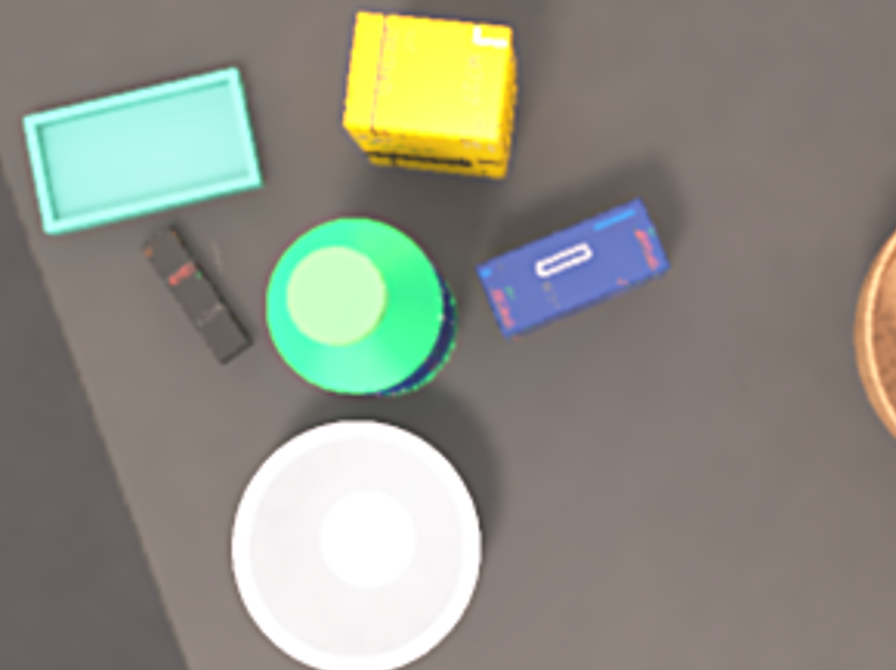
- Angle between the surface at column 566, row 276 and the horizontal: 0°
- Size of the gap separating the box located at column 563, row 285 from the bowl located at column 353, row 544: 4.9 cm
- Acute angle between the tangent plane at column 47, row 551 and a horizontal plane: 0°
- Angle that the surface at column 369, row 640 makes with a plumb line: 26°
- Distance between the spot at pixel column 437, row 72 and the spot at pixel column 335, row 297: 10.6 cm
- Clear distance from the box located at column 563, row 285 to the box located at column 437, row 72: 3.3 cm
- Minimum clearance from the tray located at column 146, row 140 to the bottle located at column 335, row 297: 4.5 cm
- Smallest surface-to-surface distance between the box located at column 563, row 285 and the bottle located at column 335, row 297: 1.3 cm
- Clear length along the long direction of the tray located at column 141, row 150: 8.1 cm
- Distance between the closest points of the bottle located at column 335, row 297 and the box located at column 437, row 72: 3.4 cm
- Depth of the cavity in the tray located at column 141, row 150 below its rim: 0.9 cm
